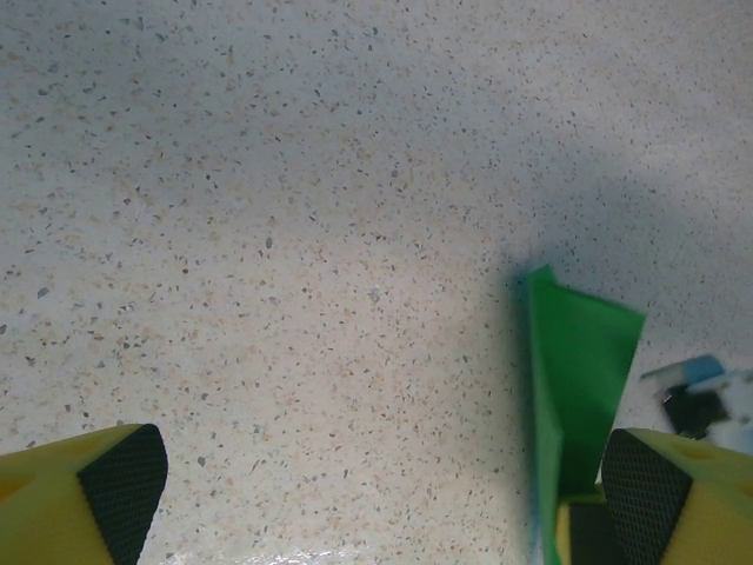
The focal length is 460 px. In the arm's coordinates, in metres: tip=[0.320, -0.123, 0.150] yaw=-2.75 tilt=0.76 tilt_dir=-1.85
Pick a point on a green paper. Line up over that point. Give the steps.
Green paper: pixel (584, 336)
Spot straight below the gripper: (232, 381)
Offset right in the image ≈ 0.201 m
Offset up in the image ≈ 0.020 m
Image right, in the arm's axes = (cos(yaw), sin(yaw)) = (cos(-2.75), sin(-2.75)) = (-0.924, -0.382)
Image up, in the arm's axes = (-sin(yaw), cos(yaw)) = (0.382, -0.924)
Move = offset right × image right + offset up × image up = 0.201 × (-0.924, -0.382) + 0.020 × (0.382, -0.924) = (-0.178, -0.095) m
New position = tip + move = (0.320, -0.123) + (-0.178, -0.095) = (0.142, -0.218) m
Distance to move = √((-0.178)² + (-0.095)²) = 0.202 m
Lined up before the move (within 0.02 m)? 0.202 ≥ 0.02, so no
